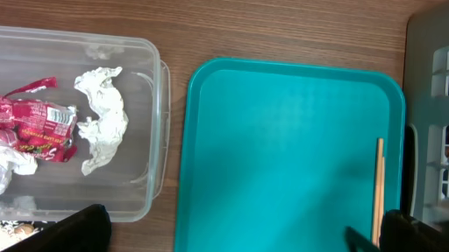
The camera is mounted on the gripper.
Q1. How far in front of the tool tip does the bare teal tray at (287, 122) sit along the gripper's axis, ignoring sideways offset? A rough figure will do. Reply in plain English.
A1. Close to 29 cm.

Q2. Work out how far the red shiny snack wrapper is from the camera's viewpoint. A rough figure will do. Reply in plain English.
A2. Approximately 35 cm.

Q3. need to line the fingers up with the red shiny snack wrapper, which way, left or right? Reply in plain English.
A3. Easy: left.

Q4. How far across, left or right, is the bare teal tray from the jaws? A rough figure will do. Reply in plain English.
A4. For the bare teal tray: 6 cm right.

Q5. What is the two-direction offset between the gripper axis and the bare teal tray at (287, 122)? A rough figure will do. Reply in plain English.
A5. The gripper should go 6 cm right and 11 cm down.

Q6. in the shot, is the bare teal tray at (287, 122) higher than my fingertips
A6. Yes.

